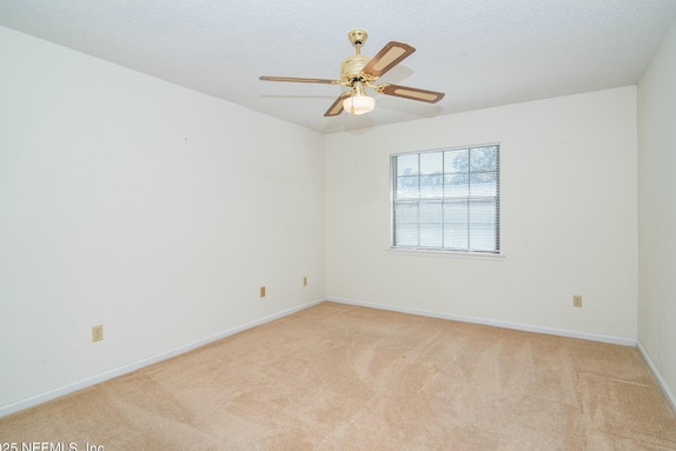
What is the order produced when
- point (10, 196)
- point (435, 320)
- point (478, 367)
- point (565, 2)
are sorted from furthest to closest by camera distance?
point (435, 320) → point (478, 367) → point (10, 196) → point (565, 2)

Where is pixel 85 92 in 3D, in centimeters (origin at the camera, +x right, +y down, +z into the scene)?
(-187, -99, 265)

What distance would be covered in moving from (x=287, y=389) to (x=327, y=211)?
2933 mm

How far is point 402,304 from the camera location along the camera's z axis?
4.52 metres

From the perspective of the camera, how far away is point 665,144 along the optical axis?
2.32 metres

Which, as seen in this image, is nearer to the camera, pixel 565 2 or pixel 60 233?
pixel 565 2

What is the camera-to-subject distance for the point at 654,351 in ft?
8.64

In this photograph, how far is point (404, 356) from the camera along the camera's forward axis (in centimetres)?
312

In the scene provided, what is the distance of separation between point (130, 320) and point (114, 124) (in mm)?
1583

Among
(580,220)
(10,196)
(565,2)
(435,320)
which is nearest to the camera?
(565,2)

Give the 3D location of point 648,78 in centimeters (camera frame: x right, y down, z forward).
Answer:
(252, -120, 272)

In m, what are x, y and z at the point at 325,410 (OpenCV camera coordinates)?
(-0.08, 1.19, 2.28)

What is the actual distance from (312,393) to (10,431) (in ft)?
5.82

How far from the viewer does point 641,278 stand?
3.06m

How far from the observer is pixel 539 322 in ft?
12.0

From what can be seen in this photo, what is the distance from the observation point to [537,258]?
11.9 feet

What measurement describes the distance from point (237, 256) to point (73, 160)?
5.57ft

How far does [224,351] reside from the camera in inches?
130

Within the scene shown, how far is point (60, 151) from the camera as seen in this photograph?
2.53 m

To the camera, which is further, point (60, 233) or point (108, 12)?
point (60, 233)

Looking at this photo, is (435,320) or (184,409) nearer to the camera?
(184,409)

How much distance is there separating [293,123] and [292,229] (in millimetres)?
1379

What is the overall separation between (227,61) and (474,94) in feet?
7.61
